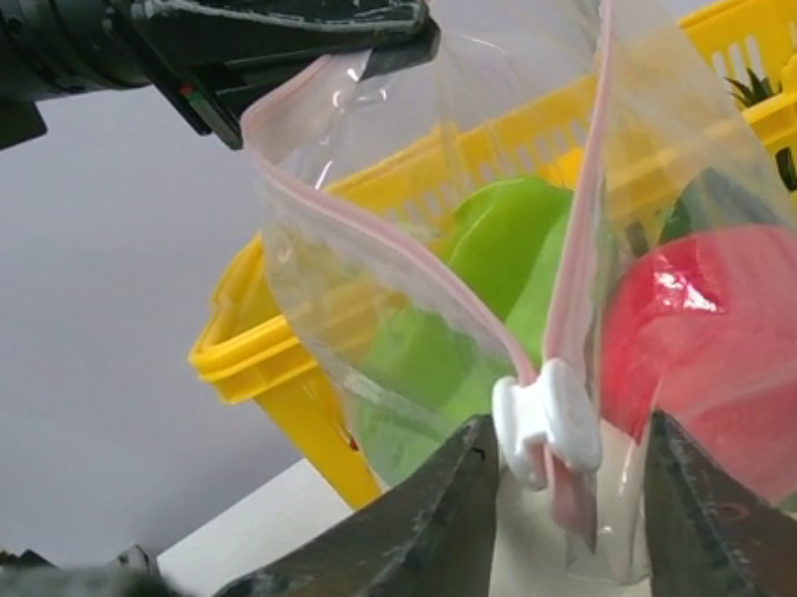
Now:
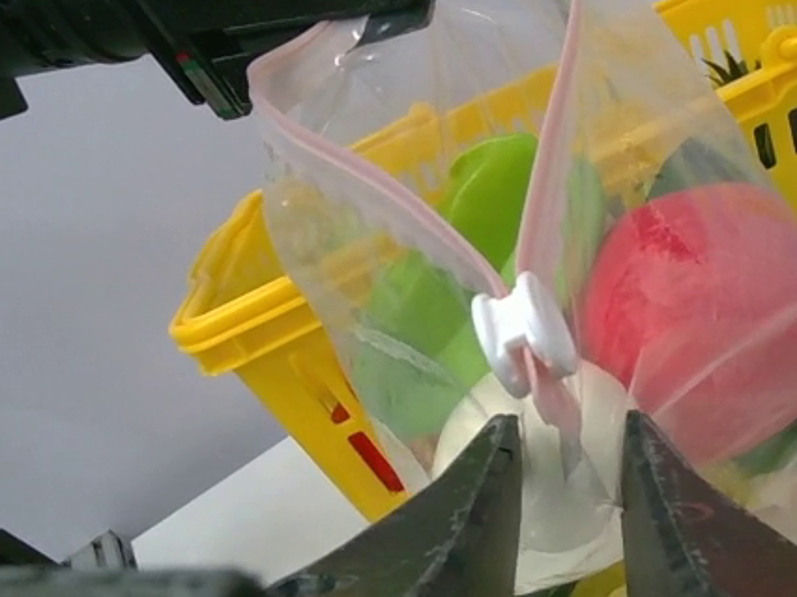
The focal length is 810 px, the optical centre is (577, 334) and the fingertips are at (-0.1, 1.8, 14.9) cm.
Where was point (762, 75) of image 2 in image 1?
[784, 99]
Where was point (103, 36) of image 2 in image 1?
[112, 64]
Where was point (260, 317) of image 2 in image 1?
[279, 345]
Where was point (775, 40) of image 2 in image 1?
out of view
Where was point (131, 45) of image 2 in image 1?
[139, 74]
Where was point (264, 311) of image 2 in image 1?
[282, 340]
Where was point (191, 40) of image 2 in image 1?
[194, 73]
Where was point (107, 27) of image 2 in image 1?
[115, 55]
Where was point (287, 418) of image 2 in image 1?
[304, 443]
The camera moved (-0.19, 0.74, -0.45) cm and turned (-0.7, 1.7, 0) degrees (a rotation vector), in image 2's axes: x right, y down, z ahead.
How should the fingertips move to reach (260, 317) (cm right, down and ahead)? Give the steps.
Match in image 1: (279, 345)
Lens distortion: small
With the camera's turn undone = (279, 345) rotated by (0.7, -1.7, 0) degrees = (251, 335)
Parallax in y = 335 − 317 = 18 px
Pixels from centre = 335 − 334 = 1 px
Depth = (focal length × move down − pixels from centre × move ahead) ÷ parallax = (810 × 0.74 − 1 × (-0.45)) ÷ 18 = (599.4 − (-0.45)) ÷ 18 = 599.85 ÷ 18 = 33.3 cm
Right of the camera = (x − centre x) × depth ÷ focal length = (260 − 577) × 33.3 ÷ 810 = -13.0 cm
Down from the camera = (y − centre y) × depth ÷ focal length = (317 − 334) × 33.3 ÷ 810 = -0.7 cm
From the fingertips = (right, down, depth) − fingertips = (-13.0, -0.7, 33.3) − (-0.1, 1.8, 14.9) = (-12.9, -2.5, 18.4) cm
Between the fingers? no
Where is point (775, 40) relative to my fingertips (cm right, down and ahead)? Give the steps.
Match in image 1: out of view, so can't triangulate
Depth ≈ 34.6 cm
Right of the camera = (x − centre x) × depth ÷ focal length = (775 − 577) × 34.6 ÷ 810 = 8.5 cm
Down from the camera = (y − centre y) × depth ÷ focal length = (40 − 334) × 34.6 ÷ 810 = -12.6 cm
From the fingertips = (right, down, depth) − fingertips = (8.5, -12.6, 34.6) − (-0.1, 1.8, 14.9) = (8.6, -14.4, 19.7) cm
Between the fingers? no
